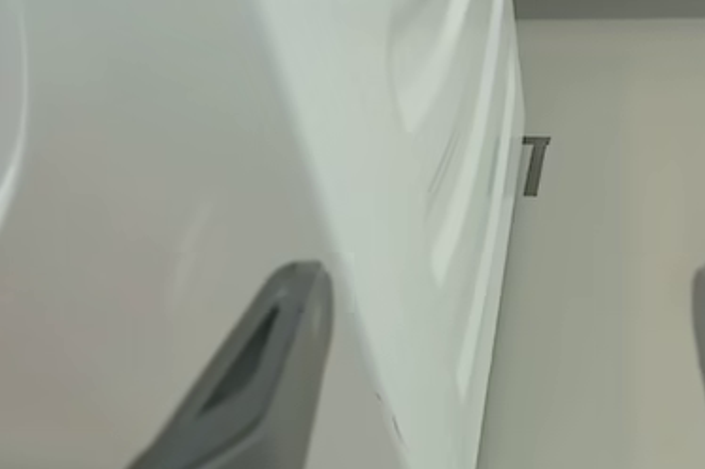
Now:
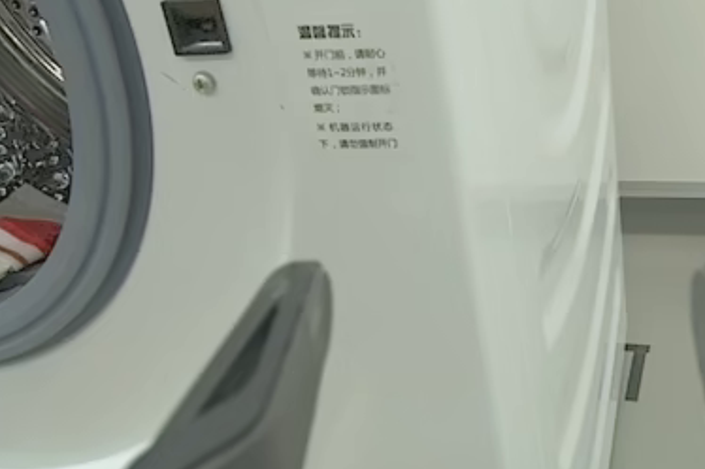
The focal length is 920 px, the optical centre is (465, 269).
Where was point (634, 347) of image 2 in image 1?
[533, 140]
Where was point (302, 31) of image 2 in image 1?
out of view
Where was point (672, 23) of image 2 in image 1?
out of view
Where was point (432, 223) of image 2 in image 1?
out of view
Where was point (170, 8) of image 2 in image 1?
out of view
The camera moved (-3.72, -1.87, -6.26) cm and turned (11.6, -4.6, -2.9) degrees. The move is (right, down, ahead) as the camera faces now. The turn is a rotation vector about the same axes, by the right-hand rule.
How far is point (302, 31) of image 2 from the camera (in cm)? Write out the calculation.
Match in image 1: out of view, so can't triangulate
Estimated depth ≈ 30.6 cm
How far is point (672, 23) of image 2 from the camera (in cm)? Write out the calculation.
Match in image 1: out of view, so can't triangulate
Estimated depth ≈ 89.9 cm
